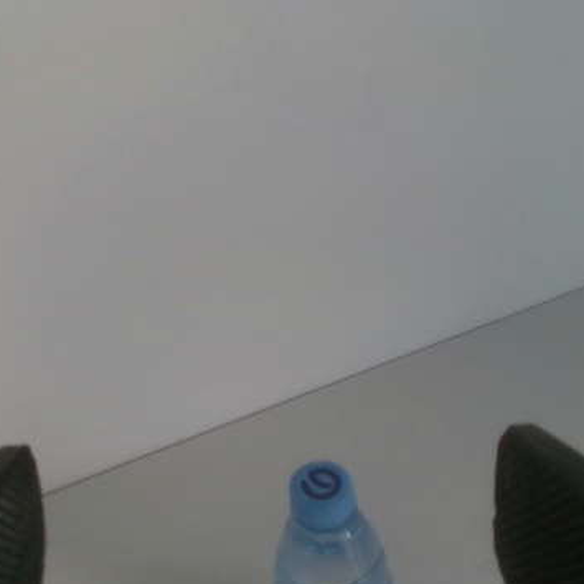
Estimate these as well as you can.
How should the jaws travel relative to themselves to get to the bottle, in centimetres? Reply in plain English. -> About 3.5 cm to the right, 18.3 cm down and 19.9 cm forward.
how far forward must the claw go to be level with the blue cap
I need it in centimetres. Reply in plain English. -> Something like 20.1 cm.
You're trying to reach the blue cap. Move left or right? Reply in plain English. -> I'm going with right.
